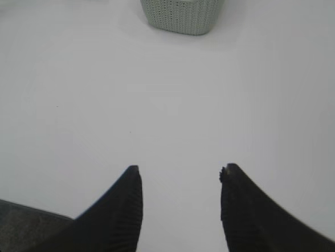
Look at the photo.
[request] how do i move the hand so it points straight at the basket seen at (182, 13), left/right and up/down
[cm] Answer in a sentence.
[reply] Move 1.0 centimetres right and 3.2 centimetres up.
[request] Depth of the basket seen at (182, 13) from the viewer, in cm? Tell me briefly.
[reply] 46.4 centimetres, roughly.
